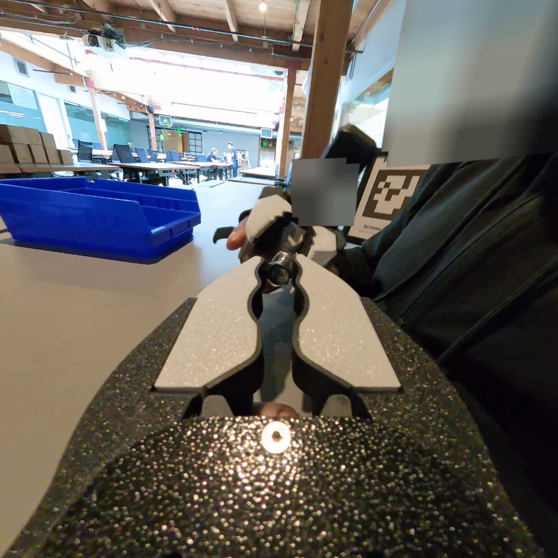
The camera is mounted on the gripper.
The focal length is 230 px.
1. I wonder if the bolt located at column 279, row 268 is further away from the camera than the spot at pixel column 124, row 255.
nope
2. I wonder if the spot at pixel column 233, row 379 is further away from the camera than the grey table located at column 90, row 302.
nope
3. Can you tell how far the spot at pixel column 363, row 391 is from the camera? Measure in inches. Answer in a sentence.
The z-distance from the camera to the spot at pixel column 363, row 391 is 2.5 inches.
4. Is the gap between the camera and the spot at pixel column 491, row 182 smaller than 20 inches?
yep
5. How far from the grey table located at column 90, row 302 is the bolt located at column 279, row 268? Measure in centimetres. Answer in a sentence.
A string stretched from the bolt located at column 279, row 268 to the grey table located at column 90, row 302 would measure 29.0 centimetres.
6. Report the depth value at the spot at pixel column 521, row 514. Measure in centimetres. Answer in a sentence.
The spot at pixel column 521, row 514 appears at a camera distance of 12.5 centimetres.
